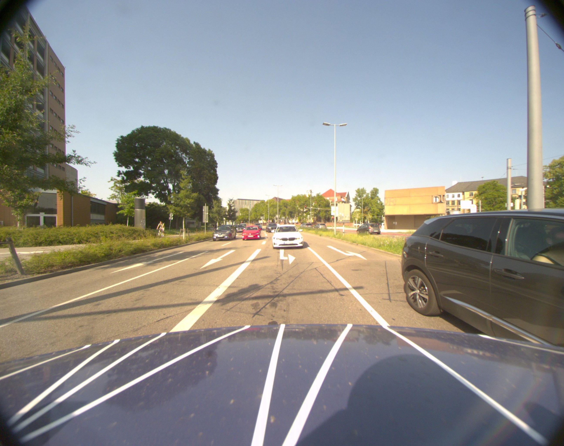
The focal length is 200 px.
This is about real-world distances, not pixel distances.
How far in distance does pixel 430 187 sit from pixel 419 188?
63.9 inches

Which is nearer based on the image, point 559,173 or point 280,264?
point 280,264

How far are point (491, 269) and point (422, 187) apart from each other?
40.0m

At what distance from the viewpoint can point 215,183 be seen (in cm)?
3798

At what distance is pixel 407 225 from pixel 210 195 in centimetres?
4086

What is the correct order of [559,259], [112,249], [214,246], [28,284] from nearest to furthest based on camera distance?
[559,259], [28,284], [112,249], [214,246]

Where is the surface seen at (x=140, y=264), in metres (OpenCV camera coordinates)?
(-6.35, 1.76, 8.80)

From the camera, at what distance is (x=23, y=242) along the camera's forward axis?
43.1 ft

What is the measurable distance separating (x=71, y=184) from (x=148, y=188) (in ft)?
102

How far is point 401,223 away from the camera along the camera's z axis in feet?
130

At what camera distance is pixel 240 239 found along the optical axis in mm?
22674

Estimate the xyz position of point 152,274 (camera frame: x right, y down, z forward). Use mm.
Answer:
(-4614, 1757, 7016)

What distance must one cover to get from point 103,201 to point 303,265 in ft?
115

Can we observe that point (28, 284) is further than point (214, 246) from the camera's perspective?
No

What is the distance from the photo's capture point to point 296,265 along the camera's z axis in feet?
25.8

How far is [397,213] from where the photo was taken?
120 feet

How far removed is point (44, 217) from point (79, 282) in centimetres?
2118

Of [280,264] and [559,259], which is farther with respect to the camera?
[280,264]

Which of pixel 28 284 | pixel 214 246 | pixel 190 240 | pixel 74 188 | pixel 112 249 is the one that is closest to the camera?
pixel 28 284

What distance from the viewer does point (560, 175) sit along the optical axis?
5469 centimetres

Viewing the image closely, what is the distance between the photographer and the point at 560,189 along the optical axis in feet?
174

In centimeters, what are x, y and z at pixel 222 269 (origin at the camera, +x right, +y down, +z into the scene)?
(-228, 167, 746)

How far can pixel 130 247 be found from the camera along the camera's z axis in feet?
34.4
